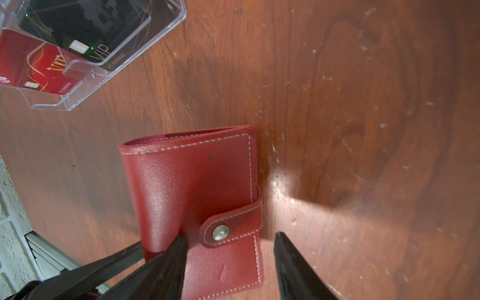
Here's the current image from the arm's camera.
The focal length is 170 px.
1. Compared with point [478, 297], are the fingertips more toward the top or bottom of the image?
Top.
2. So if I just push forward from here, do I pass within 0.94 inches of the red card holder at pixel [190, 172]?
No.
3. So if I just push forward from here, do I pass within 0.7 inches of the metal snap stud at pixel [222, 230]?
Yes.
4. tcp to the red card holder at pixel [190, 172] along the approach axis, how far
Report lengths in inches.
0.4 inches.
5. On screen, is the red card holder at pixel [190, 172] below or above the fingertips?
Above.
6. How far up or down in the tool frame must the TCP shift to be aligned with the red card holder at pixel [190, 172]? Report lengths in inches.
1.5 inches up.
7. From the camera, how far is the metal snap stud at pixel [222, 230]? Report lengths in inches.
3.7 inches.
